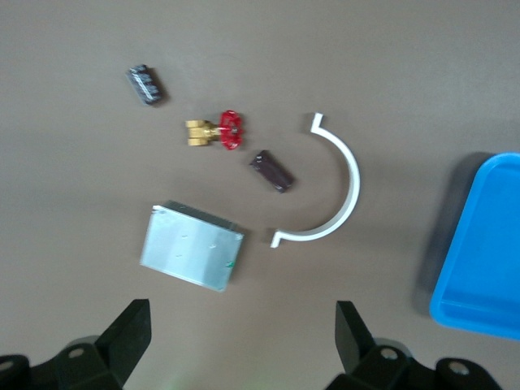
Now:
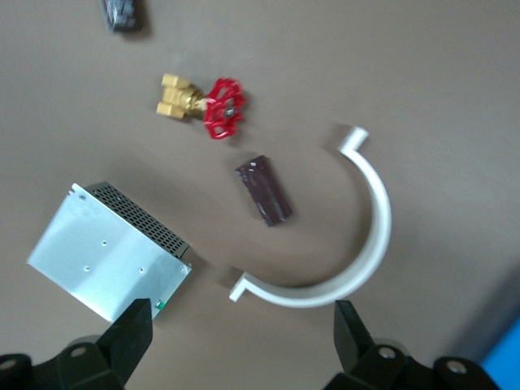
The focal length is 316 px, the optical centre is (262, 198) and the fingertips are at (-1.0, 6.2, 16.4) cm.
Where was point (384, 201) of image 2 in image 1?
[349, 154]
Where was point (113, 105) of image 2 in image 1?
[160, 149]
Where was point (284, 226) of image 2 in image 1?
[292, 190]
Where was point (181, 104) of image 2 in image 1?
[203, 136]
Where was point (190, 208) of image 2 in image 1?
[228, 198]
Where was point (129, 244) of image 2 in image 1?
[200, 232]
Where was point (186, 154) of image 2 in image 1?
[215, 165]
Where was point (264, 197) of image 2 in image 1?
[273, 175]
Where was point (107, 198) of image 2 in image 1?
[177, 209]
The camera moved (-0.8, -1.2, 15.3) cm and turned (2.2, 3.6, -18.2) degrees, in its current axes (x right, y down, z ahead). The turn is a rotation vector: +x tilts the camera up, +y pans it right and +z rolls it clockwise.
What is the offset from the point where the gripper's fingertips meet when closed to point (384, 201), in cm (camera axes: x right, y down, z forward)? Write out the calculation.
In image 1: (349, 154)
Lens distortion: small
With the camera's turn undone = (349, 154) rotated by (-2.2, -3.6, 18.2) degrees = (335, 192)
Disparity in x = 335 - 384 = -49 px
Pixels from centre = 335 - 262 = 73 px
Depth = (focal length · move right - pixels from centre · move ahead) / disparity = (316 · (-0.8) - 73 · 15.3) / (-49) = (-252.8 - 1116.9) / (-49) = -1369.7 / (-49) = 28.0 cm
Right of the camera = (x - centre x) · depth / focal length = (384 - 262) · 28.0 / 316 = 10.8 cm
Down from the camera = (y - centre y) · depth / focal length = (201 - 198) · 28.0 / 316 = 0.3 cm
From the fingertips = (right, down, depth) - fingertips = (10.8, 0.3, 28.0) - (-1.0, 6.2, 16.4) = (11.8, -5.9, 11.6) cm
Would closing now pinch that exact spot? no
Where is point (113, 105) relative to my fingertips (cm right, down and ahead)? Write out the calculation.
In image 1: (160, 149)
Lens distortion: small
With the camera's turn undone = (160, 149) rotated by (-2.2, -3.6, 18.2) degrees = (158, 127)
Disparity in x = 158 - 113 = 45 px
Pixels from centre = 158 - 262 = -104 px
Depth = (focal length · move right - pixels from centre · move ahead) / disparity = (316 · (-0.8) - (-104) · 15.3) / 45 = (-252.8 - (-1591.2)) / 45 = 1338.4 / 45 = 29.7 cm
Right of the camera ≈ -14.2 cm
Down from the camera ≈ -8.9 cm
From the fingertips = (right, down, depth) - fingertips = (-14.2, -8.9, 29.7) - (-1.0, 6.2, 16.4) = (-13.2, -15.1, 13.3) cm
Would closing now pinch that exact spot? no
